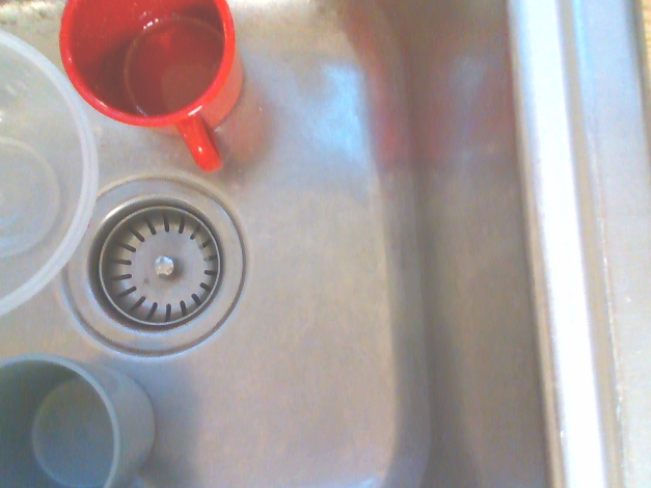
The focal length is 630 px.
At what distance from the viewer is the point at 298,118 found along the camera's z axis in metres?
0.295

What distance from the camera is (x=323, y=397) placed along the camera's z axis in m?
0.286

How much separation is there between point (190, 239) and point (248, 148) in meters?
0.050

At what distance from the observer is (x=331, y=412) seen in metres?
0.286

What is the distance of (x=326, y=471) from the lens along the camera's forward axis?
0.284 metres

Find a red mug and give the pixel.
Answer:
(151, 62)

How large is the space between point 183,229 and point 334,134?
3.28 inches

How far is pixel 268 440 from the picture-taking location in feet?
0.933

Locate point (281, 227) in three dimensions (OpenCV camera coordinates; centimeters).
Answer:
(-2.0, -0.7, 29.1)

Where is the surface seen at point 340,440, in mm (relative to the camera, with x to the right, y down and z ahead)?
(7, 88, 285)

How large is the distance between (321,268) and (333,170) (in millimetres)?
46

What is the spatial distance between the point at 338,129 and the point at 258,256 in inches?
2.79

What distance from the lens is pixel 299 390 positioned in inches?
11.26

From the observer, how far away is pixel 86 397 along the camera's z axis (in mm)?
282

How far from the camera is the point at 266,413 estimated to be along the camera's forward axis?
28.5 cm
